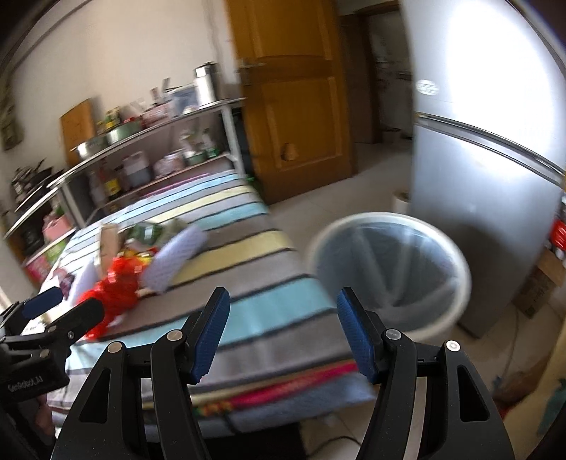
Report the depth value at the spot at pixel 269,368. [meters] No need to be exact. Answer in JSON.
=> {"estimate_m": 0.15}
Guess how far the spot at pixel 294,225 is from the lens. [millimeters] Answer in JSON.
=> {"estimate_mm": 1227}
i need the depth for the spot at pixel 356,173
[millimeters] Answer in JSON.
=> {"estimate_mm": 1695}
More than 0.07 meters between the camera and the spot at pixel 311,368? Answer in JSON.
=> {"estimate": true}
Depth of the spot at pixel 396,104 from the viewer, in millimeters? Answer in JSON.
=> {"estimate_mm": 2463}
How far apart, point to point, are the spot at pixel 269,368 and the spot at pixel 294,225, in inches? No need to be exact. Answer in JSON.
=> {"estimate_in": 43}
